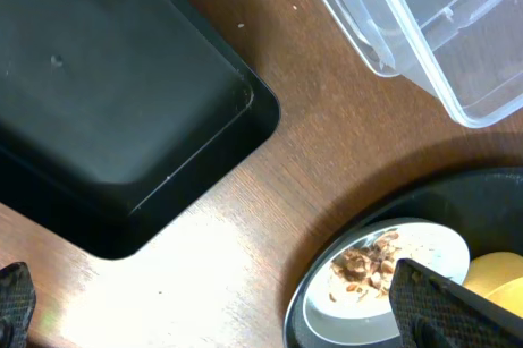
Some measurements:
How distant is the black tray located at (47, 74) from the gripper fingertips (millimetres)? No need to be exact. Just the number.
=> 224
